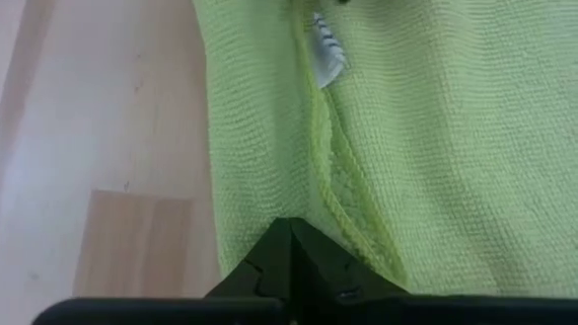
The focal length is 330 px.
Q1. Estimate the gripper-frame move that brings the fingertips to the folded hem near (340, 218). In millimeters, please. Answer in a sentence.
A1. The move is 16 millimetres to the right, 7 millimetres up and 4 millimetres back.

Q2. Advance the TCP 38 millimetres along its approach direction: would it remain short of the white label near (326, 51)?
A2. No

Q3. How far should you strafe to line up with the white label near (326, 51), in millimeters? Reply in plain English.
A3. 14 millimetres to the right to line up with the white label near (326, 51).

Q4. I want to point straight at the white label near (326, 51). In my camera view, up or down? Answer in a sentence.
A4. Nudge it up.

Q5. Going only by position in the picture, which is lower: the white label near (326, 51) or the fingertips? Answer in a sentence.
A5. In the picture, the fingertips appear lower than the white label near (326, 51).

